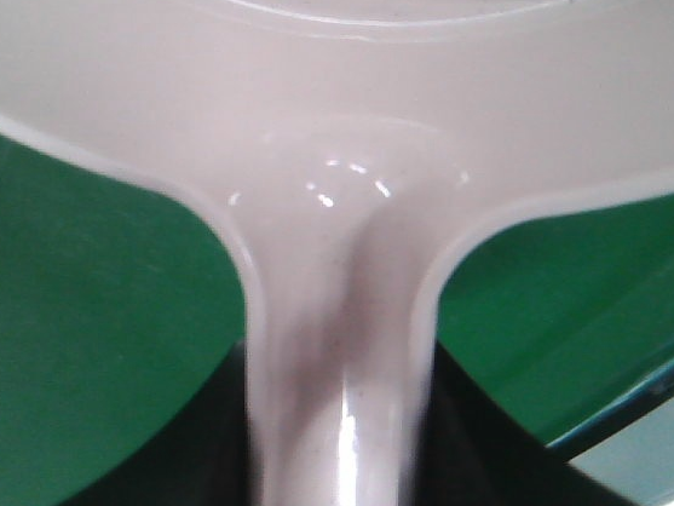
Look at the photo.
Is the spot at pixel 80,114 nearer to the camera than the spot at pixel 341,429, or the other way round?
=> the spot at pixel 341,429
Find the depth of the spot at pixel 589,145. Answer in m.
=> 0.124m
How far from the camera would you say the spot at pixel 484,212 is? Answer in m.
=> 0.131m
